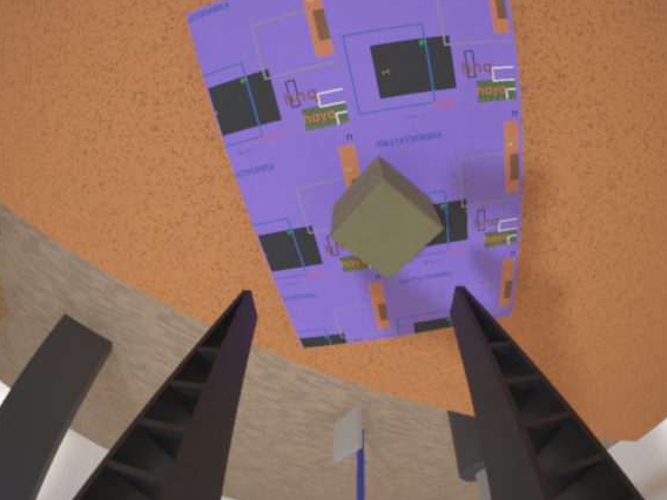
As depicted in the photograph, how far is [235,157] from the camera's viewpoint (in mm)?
165

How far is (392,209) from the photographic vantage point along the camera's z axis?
137mm

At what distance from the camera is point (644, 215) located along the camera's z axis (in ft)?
0.58

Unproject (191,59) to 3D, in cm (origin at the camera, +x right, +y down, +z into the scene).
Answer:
(-7.4, -9.8, 14.6)

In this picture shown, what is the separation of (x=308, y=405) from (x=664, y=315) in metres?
1.91

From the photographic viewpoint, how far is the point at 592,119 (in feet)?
0.48

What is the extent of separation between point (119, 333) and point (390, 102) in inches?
80.48

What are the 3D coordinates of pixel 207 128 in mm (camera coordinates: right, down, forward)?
(-69, -65, 167)

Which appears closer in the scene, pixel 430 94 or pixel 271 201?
pixel 430 94

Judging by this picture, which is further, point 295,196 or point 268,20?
point 295,196

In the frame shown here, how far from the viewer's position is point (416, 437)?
6.804 ft

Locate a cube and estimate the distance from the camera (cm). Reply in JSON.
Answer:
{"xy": [384, 218], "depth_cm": 14.0}

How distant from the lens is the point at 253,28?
12.9 cm

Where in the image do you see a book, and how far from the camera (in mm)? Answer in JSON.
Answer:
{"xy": [358, 100], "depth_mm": 147}

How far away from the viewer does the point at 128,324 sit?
5.240 ft

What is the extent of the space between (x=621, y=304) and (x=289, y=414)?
6.740 feet

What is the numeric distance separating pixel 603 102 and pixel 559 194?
65mm

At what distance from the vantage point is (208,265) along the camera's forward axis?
216 mm
